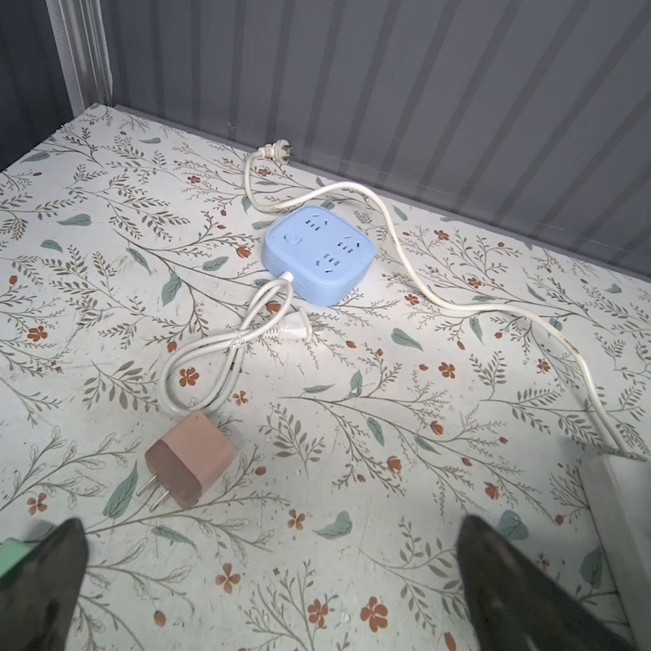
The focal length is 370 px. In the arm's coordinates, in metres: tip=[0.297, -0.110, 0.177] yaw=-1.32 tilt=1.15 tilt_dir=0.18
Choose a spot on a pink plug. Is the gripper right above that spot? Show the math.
Pink plug: at (191, 459)
Spot straight below the gripper: (224, 602)
Gap right in the picture ≈ -0.027 m
Gap up in the picture ≈ 0.069 m
Picture right, in the arm's axes = (cos(yaw), sin(yaw)) = (cos(-1.32), sin(-1.32)) = (0.248, -0.969)
Picture up, in the arm's axes = (-sin(yaw), cos(yaw)) = (0.969, 0.248)
Move = gap right * picture right + gap up * picture up = -0.027 * (0.248, -0.969) + 0.069 * (0.969, 0.248) = (0.060, 0.043) m
New position = tip + move = (0.297, -0.110) + (0.060, 0.043) = (0.357, -0.067) m
Length of the move = sqrt(0.060^2 + 0.043^2) = 0.074 m
Lined up (within 0.02 m)? 0.074 >= 0.02, so no
